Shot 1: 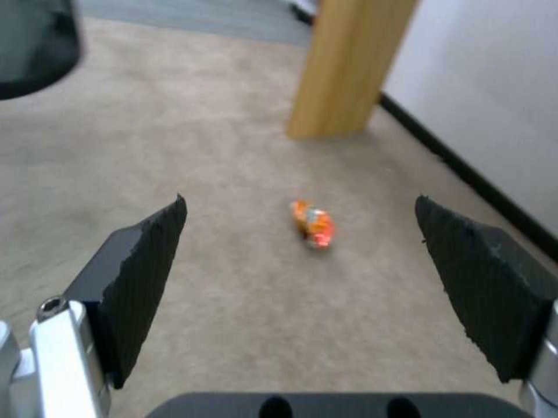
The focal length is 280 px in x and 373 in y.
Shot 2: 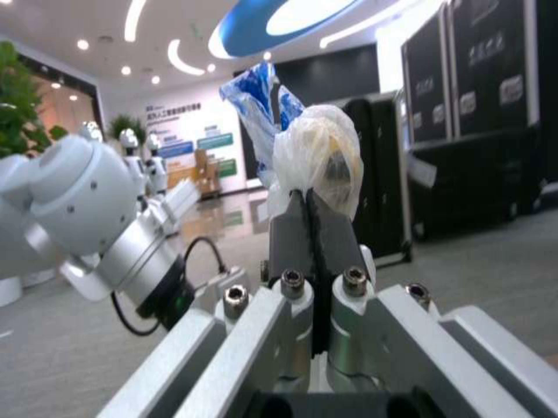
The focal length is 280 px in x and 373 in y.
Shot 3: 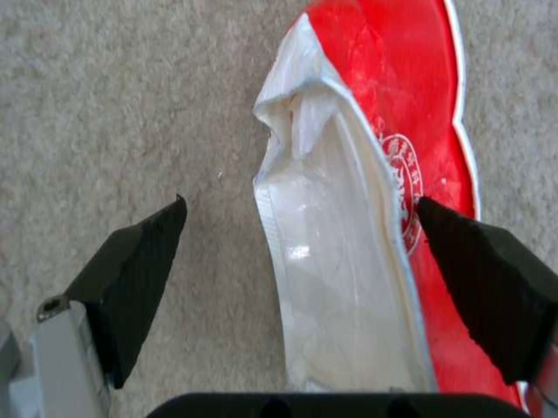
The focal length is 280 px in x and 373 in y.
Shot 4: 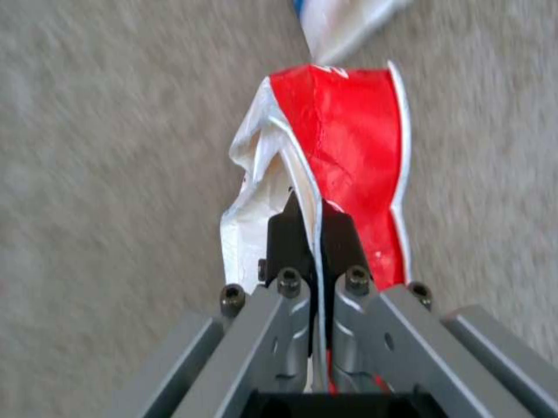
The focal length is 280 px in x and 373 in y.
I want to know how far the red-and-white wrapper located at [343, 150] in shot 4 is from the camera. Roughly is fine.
5 in
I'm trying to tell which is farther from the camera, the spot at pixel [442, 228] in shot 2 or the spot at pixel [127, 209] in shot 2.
the spot at pixel [442, 228] in shot 2
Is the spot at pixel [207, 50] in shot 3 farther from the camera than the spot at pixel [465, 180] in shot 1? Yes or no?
no
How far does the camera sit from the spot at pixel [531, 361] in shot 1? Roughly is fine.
3 in
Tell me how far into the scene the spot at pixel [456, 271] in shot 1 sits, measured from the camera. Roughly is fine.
4 in
